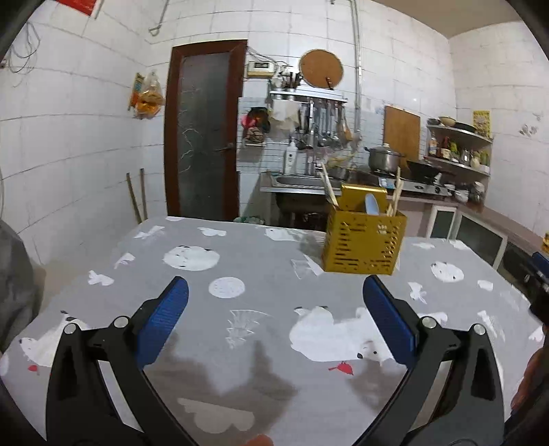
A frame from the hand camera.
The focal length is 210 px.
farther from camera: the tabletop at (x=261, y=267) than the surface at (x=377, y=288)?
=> yes
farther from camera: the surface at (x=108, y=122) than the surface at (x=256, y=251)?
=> yes
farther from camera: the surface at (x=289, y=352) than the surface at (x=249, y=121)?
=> no
